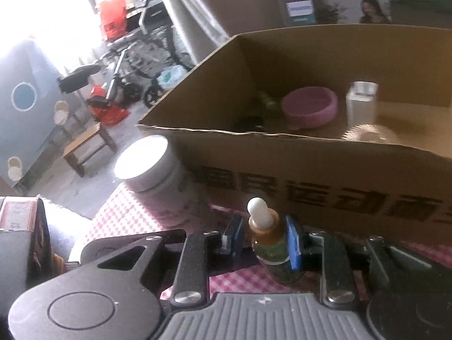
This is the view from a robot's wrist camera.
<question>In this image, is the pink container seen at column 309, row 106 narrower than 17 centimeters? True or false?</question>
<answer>True</answer>
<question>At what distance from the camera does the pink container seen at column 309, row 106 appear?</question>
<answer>32.8 centimeters from the camera.</answer>
